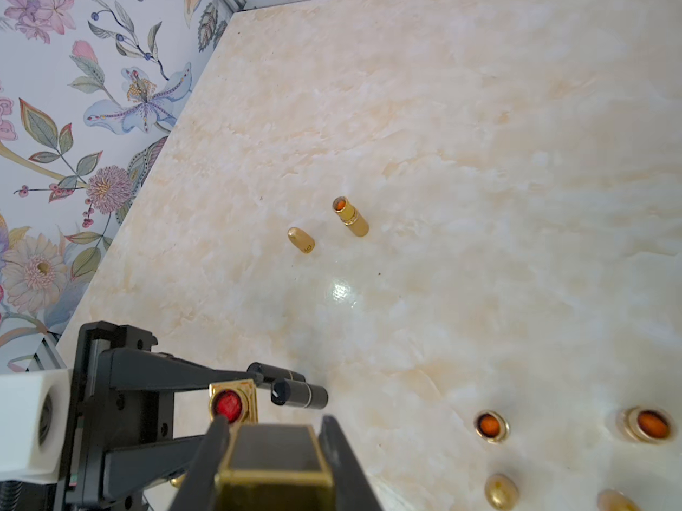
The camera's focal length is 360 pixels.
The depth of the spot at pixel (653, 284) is 0.30 m.
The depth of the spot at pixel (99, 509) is 0.17 m.
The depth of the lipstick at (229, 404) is 0.18 m.
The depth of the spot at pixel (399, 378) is 0.35 m.
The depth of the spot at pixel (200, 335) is 0.45 m.
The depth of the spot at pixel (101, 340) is 0.19 m.
